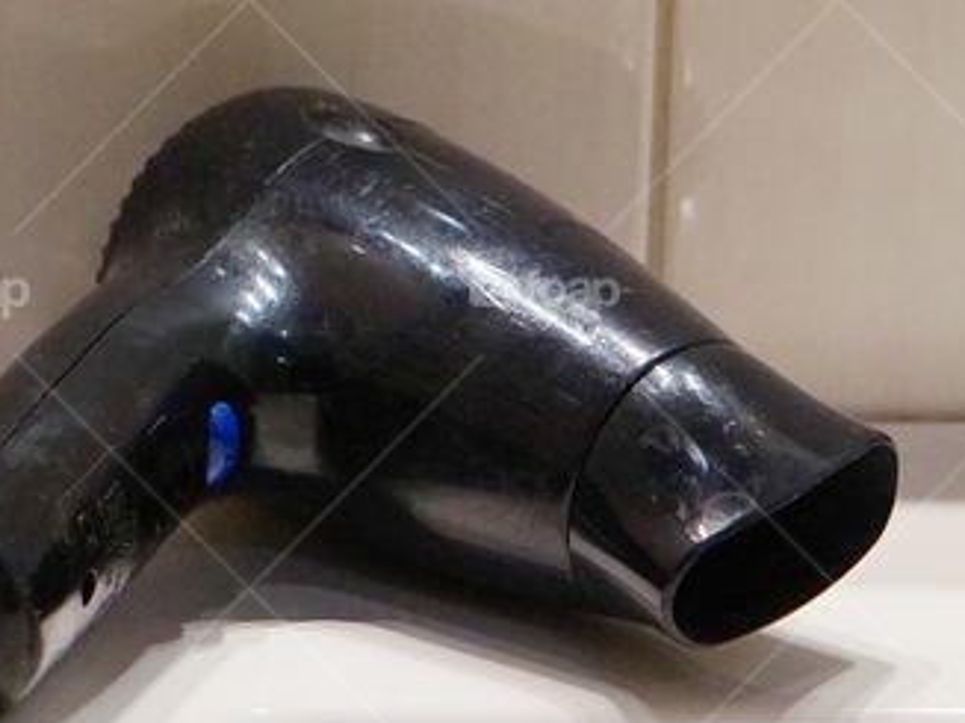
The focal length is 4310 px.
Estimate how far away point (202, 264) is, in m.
0.807
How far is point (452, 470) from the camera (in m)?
0.800
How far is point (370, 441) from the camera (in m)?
0.809
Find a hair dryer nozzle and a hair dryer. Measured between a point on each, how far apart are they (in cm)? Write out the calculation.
Hair dryer nozzle: at (727, 497), depth ≈ 77.8 cm
Hair dryer: at (349, 417), depth ≈ 80.8 cm
Difference in the image plane ≈ 7.5 cm
Depth difference = 80.8 - 77.8 = 3.0 cm
Distance = √(difference in the image plane² + depth difference²) = √(7.5² + 3.0²) = 8.1 cm
